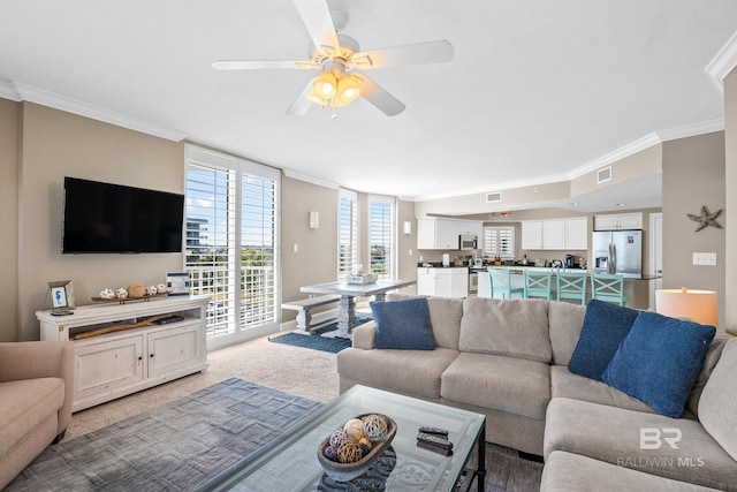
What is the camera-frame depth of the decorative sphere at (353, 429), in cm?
142.4
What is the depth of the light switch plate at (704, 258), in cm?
314.3
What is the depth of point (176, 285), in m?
3.506
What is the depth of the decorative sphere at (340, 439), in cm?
137.6
